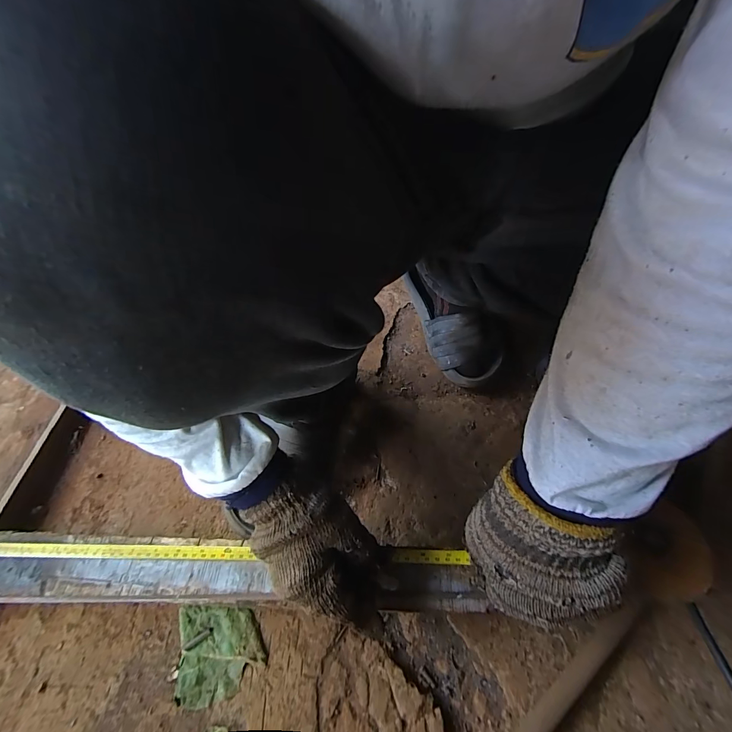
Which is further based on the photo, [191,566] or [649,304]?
[191,566]

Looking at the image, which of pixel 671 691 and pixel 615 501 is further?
pixel 671 691

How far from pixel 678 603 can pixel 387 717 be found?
0.312m

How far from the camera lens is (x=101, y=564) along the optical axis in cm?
37.1

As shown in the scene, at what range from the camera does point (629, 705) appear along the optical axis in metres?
0.321

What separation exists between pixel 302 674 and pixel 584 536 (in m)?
0.308

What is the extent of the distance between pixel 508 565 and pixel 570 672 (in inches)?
7.51

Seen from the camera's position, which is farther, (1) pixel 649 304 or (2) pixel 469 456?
(2) pixel 469 456

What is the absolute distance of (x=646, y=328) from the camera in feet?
0.554

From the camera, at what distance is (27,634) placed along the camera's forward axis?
384 mm

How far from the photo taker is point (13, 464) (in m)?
0.514

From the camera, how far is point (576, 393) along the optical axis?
206mm

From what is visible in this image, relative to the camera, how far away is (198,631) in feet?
1.215

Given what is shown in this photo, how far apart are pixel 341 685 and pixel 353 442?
0.251 m

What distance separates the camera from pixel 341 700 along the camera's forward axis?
336 mm

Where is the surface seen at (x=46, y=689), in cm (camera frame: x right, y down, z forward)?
(-32.0, 32.4, 35.4)

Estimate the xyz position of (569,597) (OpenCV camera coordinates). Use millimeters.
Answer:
(138, 156, 239)

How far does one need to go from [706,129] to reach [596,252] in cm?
6.7

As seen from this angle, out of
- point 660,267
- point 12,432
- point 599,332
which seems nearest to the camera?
point 660,267

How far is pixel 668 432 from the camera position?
182 millimetres

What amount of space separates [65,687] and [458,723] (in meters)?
0.388

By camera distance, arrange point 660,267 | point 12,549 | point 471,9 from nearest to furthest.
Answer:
1. point 471,9
2. point 660,267
3. point 12,549

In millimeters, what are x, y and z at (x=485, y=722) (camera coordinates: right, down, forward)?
(110, 327, 325)
